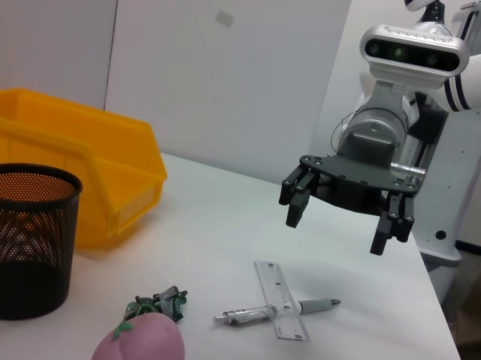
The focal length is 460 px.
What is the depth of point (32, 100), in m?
0.58
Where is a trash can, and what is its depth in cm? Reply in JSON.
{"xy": [42, 213], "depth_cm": 34.1}
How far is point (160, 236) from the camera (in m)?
0.55
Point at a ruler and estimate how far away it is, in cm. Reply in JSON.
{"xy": [289, 328], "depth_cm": 42.7}
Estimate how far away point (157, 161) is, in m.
0.57
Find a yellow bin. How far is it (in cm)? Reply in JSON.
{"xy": [109, 149], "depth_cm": 57.3}
